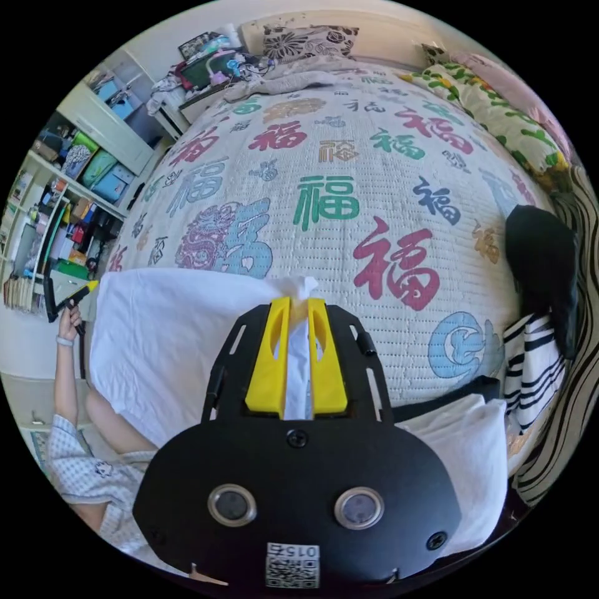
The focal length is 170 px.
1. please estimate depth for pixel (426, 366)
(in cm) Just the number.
16.3
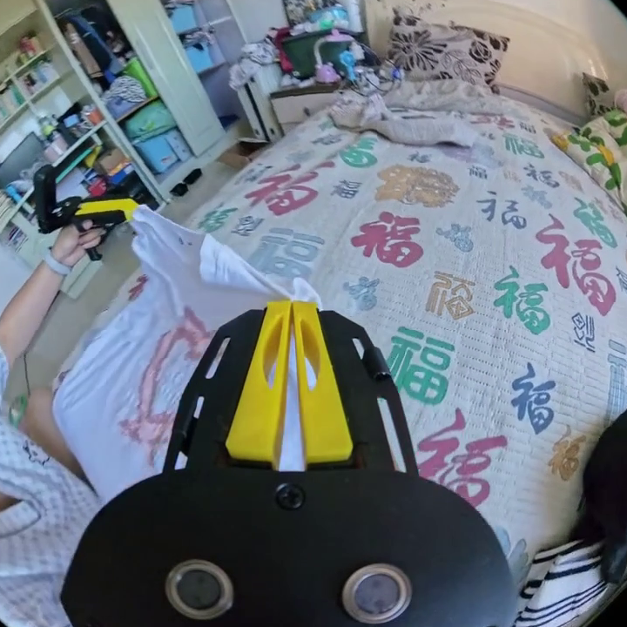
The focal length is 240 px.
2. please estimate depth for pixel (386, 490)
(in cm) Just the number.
4.7
